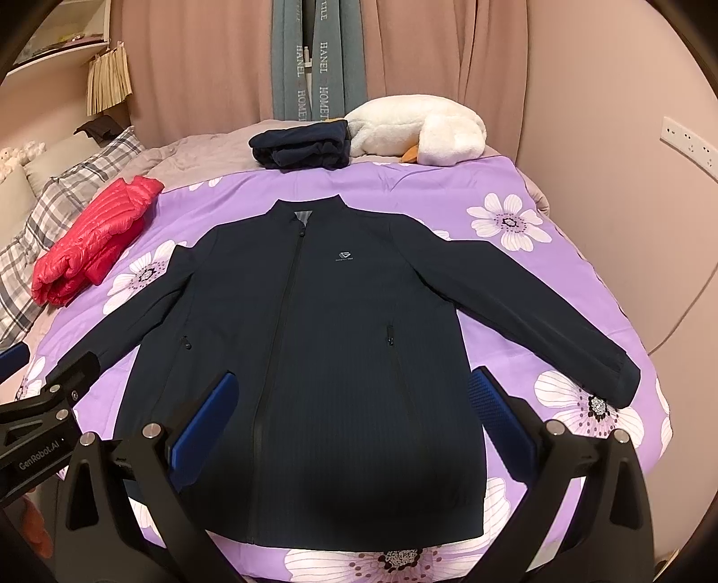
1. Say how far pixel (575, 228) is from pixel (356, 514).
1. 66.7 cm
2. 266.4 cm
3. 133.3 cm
3
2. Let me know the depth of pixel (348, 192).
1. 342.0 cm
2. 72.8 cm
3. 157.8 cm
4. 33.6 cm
2
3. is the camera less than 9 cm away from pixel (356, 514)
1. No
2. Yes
1
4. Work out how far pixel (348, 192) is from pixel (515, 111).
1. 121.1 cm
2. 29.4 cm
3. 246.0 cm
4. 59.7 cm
1
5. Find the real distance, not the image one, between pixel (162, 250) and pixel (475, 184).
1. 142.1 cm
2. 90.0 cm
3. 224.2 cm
2
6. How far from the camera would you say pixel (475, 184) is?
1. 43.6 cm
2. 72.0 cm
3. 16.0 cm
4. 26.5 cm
2
